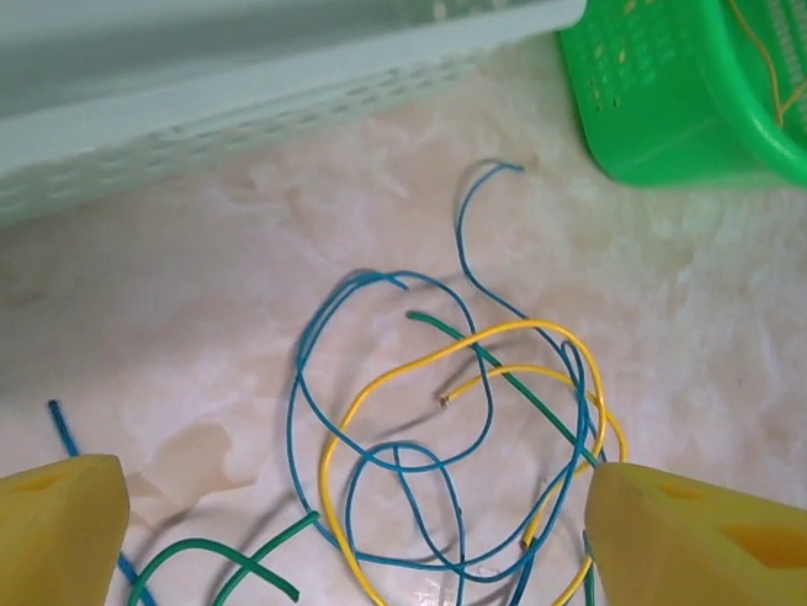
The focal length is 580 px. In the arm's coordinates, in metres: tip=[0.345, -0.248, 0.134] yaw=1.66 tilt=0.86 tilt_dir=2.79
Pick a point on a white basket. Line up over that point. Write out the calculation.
White basket: pixel (79, 61)
Spot straight below the gripper: (203, 468)
Offset right in the image ≈ -0.058 m
Offset up in the image ≈ 0.140 m
Image right, in the arm's axes = (cos(yaw), sin(yaw)) = (cos(1.66), sin(1.66)) = (-0.089, 0.996)
Image up, in the arm's axes = (-sin(yaw), cos(yaw)) = (-0.996, -0.089)
Move = offset right × image right + offset up × image up = -0.058 × (-0.089, 0.996) + 0.140 × (-0.996, -0.089) = (-0.134, -0.070) m
Target = tip + move = (0.345, -0.248) + (-0.134, -0.070) = (0.211, -0.318) m
Length of the move = √((-0.134)² + (-0.070)²) = 0.151 m
Lined up to begin with (within 0.02 m)? 0.151 ≥ 0.02, so no
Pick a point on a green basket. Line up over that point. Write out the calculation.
Green basket: pixel (669, 73)
Spot straight below the gripper: (203, 468)
Offset right in the image ≈ 0.169 m
Offset up in the image ≈ 0.164 m
Image right, in the arm's axes = (cos(yaw), sin(yaw)) = (cos(1.66), sin(1.66)) = (-0.089, 0.996)
Image up, in the arm's axes = (-sin(yaw), cos(yaw)) = (-0.996, -0.089)
Move = offset right × image right + offset up × image up = 0.169 × (-0.089, 0.996) + 0.164 × (-0.996, -0.089) = (-0.178, 0.154) m
Target = tip + move = (0.345, -0.248) + (-0.178, 0.154) = (0.167, -0.094) m
Length of the move = √((-0.178)² + 0.154²) = 0.235 m
Lined up to begin with (within 0.02 m)? 0.235 ≥ 0.02, so no
